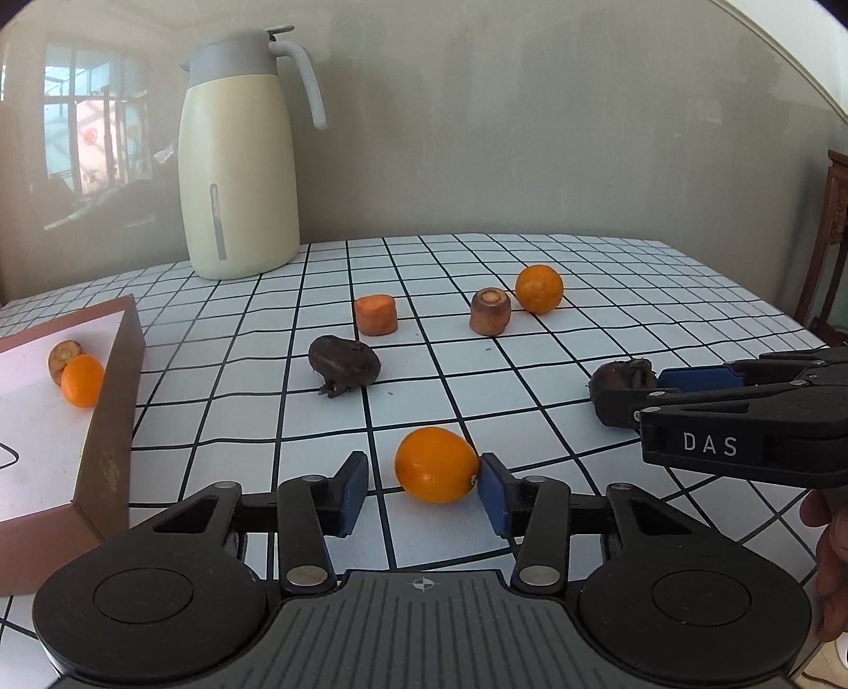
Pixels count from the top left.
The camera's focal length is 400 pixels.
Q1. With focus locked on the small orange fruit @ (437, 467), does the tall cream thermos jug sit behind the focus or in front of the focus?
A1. behind the focus

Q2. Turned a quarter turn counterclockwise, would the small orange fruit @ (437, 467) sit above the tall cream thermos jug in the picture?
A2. yes

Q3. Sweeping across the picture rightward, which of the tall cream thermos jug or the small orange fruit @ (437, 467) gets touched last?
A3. the small orange fruit

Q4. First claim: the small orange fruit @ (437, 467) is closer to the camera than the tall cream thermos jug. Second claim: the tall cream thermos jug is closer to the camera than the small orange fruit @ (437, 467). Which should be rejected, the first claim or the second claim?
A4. the second claim

